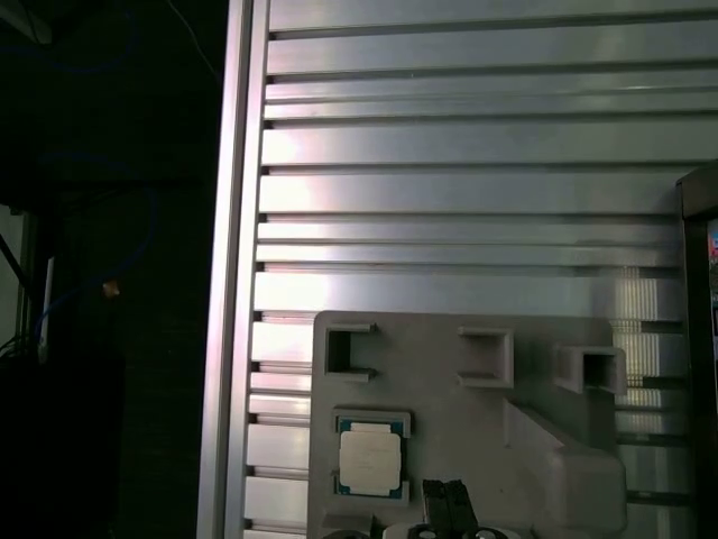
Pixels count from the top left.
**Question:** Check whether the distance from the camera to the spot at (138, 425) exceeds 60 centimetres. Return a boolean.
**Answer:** True

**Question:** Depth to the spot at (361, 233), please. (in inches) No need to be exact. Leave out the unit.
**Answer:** 14

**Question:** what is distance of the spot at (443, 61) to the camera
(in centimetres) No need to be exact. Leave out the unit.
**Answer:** 35

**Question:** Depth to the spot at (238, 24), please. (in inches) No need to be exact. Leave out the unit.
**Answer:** 15

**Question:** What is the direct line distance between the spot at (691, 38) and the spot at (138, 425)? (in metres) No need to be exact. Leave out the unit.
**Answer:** 1.32

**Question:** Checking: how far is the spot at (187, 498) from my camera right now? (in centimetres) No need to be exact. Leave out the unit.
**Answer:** 114

